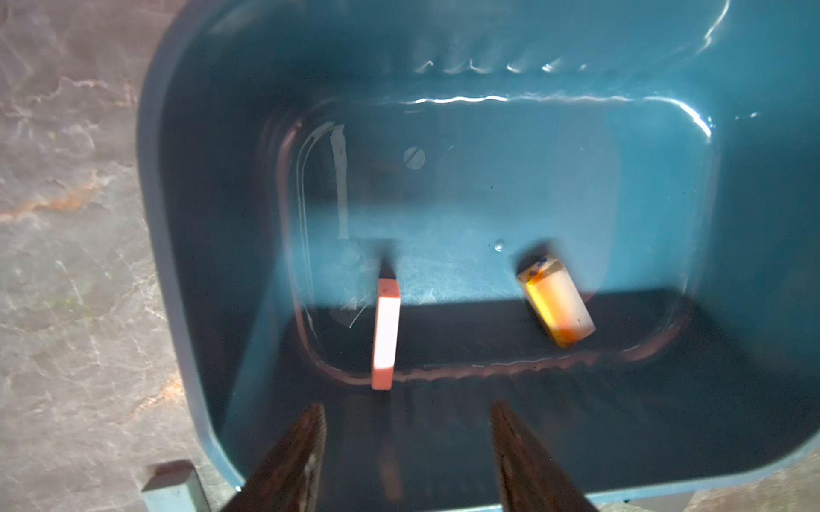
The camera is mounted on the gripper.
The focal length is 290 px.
what's the in-plane offset to the pink eraser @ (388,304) from the tool tip's line
Answer in a sentence. -> I'd say 0.8 centimeters left and 1.1 centimeters up.
How far forward is the pink eraser, measured from the fingertips along where the gripper points? Tell me briefly. -> 4.3 centimeters along the approach axis.
